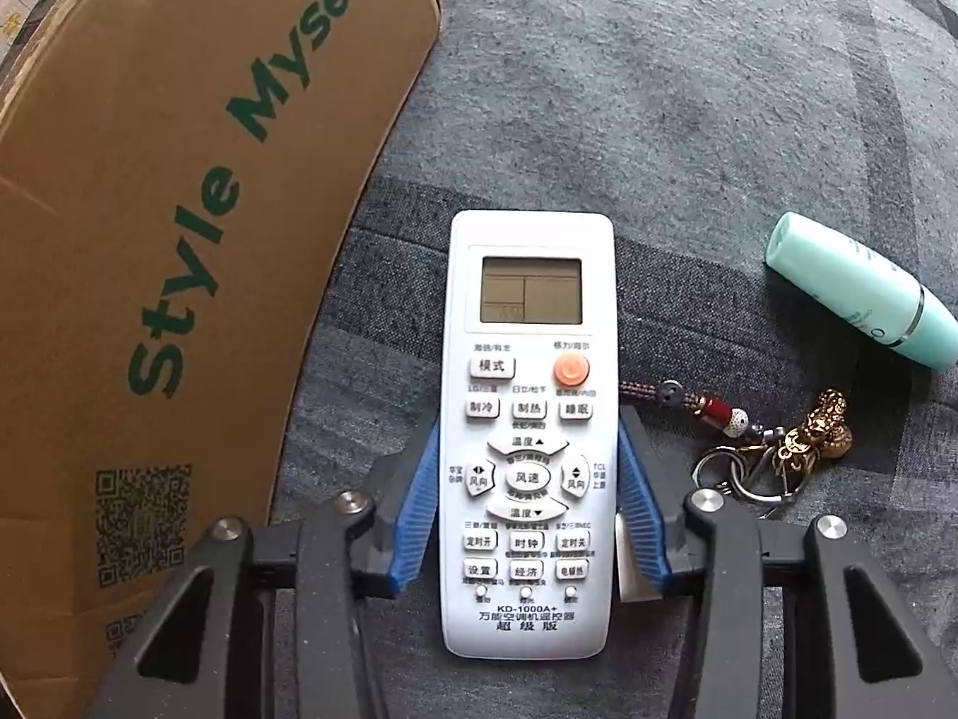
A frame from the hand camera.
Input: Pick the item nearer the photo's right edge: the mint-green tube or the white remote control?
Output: the mint-green tube
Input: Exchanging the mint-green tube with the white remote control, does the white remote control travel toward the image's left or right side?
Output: right
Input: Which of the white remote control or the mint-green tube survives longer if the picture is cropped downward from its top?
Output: the white remote control
